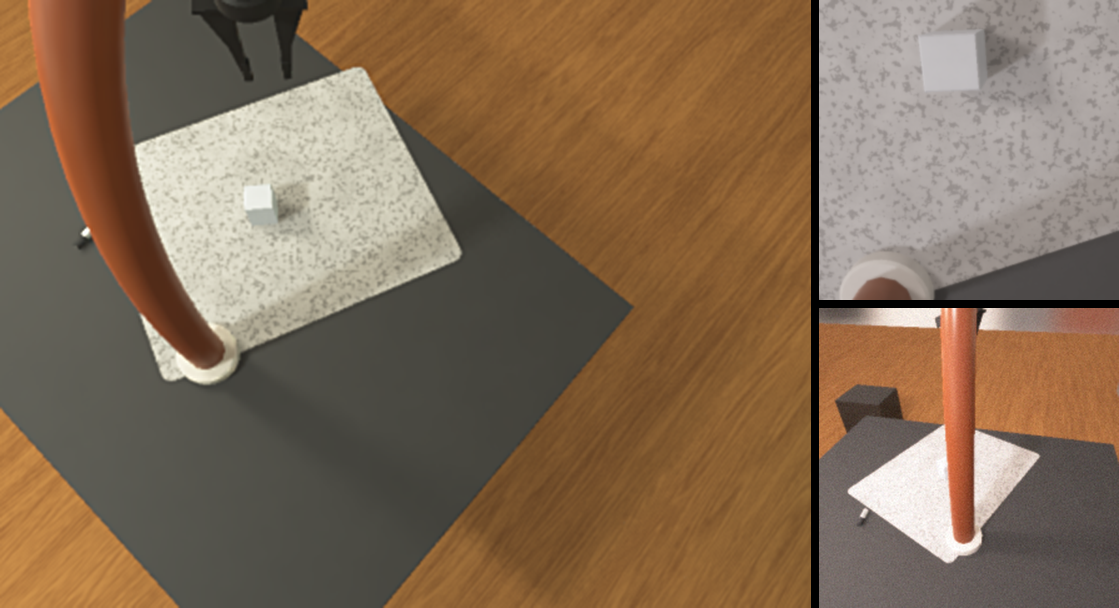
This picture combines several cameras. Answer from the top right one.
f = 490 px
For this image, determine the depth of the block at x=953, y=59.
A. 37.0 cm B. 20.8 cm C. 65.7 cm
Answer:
A
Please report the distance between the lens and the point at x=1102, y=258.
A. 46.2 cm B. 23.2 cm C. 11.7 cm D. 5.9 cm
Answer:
A
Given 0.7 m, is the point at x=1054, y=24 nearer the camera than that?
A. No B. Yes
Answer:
B
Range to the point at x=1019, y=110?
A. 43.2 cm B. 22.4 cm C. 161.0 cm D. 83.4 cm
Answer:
A
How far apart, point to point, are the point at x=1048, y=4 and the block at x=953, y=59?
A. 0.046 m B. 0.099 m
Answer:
B
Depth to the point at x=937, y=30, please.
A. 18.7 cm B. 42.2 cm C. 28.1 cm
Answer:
B
